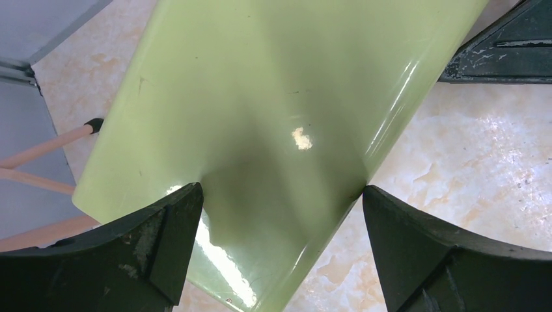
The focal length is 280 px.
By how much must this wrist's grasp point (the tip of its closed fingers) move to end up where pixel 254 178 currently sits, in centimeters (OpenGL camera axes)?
(-1.4, 0.7, 0.0)

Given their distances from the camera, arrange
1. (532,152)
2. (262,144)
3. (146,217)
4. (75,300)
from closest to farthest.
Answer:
(75,300) → (146,217) → (262,144) → (532,152)

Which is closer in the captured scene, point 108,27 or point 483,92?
point 483,92

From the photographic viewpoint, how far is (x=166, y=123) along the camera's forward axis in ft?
0.51

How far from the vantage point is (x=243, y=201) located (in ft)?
0.50

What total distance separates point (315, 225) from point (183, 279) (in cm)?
6.8

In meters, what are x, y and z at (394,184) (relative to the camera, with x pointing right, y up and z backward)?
(0.122, -0.031, -0.302)

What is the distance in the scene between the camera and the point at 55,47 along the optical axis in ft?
1.46

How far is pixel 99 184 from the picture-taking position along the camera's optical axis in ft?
0.54

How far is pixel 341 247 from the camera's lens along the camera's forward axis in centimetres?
32.1

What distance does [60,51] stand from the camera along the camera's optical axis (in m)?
0.44

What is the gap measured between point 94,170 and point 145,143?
0.04m

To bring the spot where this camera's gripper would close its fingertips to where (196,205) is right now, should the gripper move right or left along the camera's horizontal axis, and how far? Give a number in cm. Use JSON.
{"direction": "left", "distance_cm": 4.2}

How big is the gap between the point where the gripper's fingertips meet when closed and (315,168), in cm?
2.3

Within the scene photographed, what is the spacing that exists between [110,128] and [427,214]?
0.544ft

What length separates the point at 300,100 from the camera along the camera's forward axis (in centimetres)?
14.0

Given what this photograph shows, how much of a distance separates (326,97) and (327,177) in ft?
0.13

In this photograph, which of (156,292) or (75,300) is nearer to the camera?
(75,300)

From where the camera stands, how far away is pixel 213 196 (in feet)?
0.51

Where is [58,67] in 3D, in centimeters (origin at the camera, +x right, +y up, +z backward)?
(-35.1, 14.0, -43.9)

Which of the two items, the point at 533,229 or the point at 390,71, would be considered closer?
the point at 390,71

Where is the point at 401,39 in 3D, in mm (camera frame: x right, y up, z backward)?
(55, 54, -128)

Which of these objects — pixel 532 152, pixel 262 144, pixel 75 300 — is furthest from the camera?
pixel 532 152

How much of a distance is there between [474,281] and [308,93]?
0.331 ft

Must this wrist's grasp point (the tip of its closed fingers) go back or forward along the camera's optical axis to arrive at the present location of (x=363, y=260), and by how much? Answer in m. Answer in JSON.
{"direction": "forward", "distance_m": 0.165}

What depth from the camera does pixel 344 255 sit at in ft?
1.05

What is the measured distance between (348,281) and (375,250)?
218 millimetres
